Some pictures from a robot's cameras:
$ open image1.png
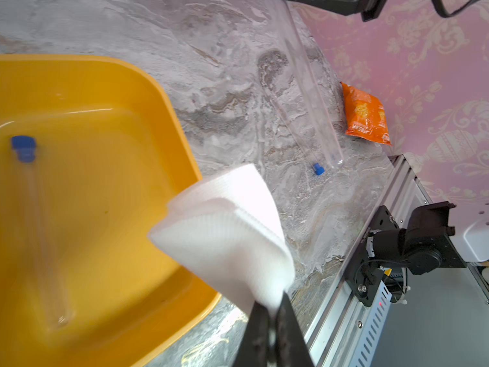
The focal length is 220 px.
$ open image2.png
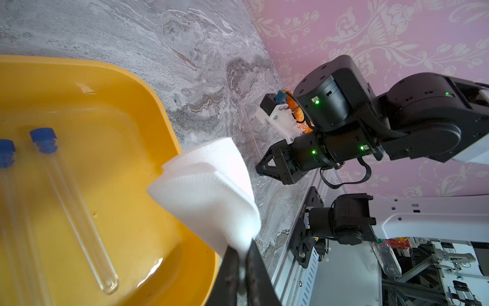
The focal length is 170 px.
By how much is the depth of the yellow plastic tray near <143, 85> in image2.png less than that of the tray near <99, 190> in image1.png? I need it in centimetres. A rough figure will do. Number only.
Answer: 4
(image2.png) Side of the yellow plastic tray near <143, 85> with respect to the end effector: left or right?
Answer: left
